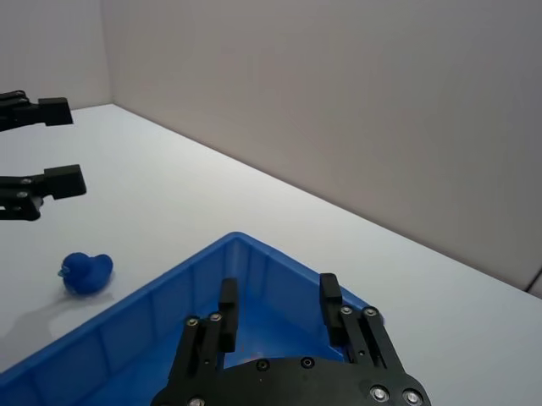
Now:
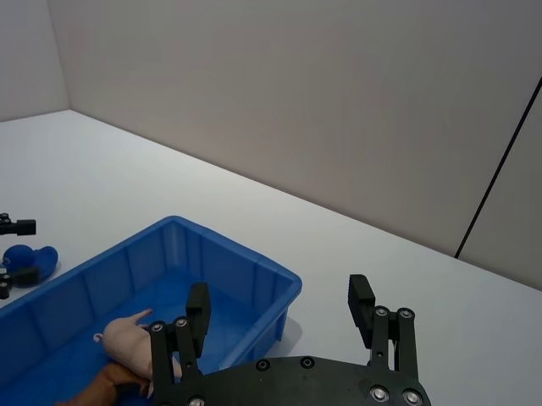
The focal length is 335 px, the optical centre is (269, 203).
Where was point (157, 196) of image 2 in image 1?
[206, 203]
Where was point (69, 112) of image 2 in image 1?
[111, 106]
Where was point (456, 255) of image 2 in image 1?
[526, 289]
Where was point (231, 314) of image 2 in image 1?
[296, 342]
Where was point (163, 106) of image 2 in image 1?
[212, 108]
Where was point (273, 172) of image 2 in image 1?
[326, 184]
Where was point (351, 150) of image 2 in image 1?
[418, 168]
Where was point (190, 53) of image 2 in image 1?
[247, 56]
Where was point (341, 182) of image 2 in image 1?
[402, 201]
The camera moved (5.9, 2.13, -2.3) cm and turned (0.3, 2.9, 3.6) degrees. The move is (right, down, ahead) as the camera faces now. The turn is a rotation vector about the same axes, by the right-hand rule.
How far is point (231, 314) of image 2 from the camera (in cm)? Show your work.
Match in image 1: (296, 342)
Lens distortion: small
Corrected for the turn = (296, 342) rotated by (-0.3, -2.9, -3.6) degrees = (288, 342)
Shift in x = 288 - 231 = 57 px
Pixels from centre = 288 - 269 = 19 px
Depth = (focal length · move right - pixels from centre · move ahead) / shift = (335 · 5.9 - 19 · (-2.3)) / 57 = (1976.5 - (-43.7)) / 57 = 2020.2 / 57 = 35.4 cm
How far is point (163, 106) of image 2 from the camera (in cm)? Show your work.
Match in image 1: (212, 108)
Lens distortion: small
Corrected for the turn = (212, 108) rotated by (-0.3, -2.9, -3.6) degrees = (189, 113)
Shift in x = 189 - 163 = 26 px
Pixels from centre = 189 - 269 = -80 px
Depth = (focal length · move right - pixels from centre · move ahead) / shift = (335 · 5.9 - (-80) · (-2.3)) / 26 = (1976.5 - 184) / 26 = 1792.5 / 26 = 68.9 cm
